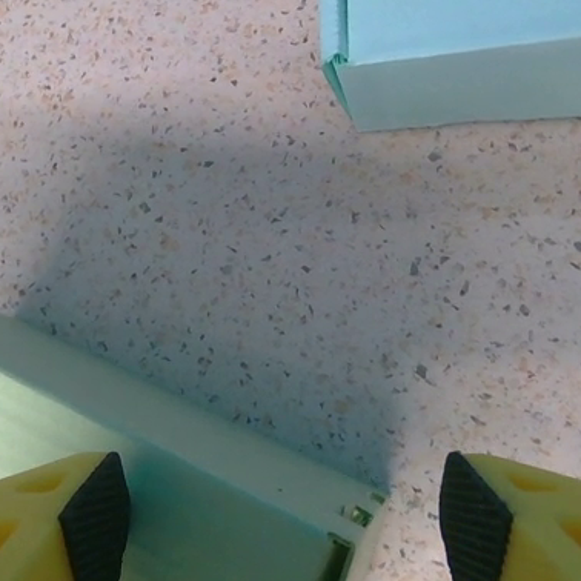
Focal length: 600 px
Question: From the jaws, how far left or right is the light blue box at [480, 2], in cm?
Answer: 5.1 centimeters to the right

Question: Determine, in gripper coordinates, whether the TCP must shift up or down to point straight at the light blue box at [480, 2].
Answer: up

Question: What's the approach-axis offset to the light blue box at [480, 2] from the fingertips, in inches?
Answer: 3.9 inches

